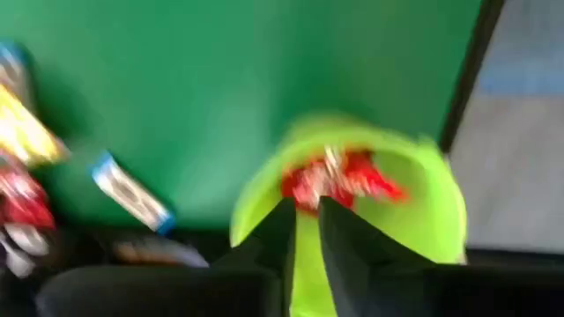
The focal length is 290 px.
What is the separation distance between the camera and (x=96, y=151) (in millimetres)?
275

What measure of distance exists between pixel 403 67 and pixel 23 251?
0.41 metres

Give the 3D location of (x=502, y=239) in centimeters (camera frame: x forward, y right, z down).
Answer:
(31.6, 24.5, 8.7)

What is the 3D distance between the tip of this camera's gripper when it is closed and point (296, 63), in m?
0.17

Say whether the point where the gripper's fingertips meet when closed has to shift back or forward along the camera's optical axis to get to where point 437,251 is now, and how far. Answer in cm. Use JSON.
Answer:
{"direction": "forward", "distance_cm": 8.3}

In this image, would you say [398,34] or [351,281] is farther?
[398,34]

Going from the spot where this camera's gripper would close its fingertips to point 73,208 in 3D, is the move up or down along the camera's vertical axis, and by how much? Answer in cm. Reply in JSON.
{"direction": "down", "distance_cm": 3.1}

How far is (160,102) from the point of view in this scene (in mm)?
256

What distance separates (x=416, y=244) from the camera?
0.679 feet

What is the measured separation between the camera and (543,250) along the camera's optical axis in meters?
0.31

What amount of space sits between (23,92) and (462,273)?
337 mm

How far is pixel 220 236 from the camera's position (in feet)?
1.00

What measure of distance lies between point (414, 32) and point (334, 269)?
22.2 centimetres

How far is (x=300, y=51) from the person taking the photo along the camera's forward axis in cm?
23.8

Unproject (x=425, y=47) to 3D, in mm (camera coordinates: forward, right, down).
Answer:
(237, 118, -95)

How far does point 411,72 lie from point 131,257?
1.115 ft

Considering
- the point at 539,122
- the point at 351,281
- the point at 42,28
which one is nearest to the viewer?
the point at 351,281

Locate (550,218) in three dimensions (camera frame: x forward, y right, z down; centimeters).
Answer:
(31.0, 29.3, 6.3)

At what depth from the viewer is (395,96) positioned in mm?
254

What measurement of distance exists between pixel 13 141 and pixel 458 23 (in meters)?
0.40

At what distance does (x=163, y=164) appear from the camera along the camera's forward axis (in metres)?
0.28

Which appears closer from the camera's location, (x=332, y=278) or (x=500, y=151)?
(x=332, y=278)

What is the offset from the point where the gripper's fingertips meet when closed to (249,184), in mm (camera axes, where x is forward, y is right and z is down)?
(180, -45, 4)

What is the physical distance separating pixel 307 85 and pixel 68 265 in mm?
282

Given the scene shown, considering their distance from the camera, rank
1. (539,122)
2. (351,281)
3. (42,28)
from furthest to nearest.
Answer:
1. (539,122)
2. (42,28)
3. (351,281)

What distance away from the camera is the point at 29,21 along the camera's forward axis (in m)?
0.23

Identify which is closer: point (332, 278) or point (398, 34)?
point (332, 278)
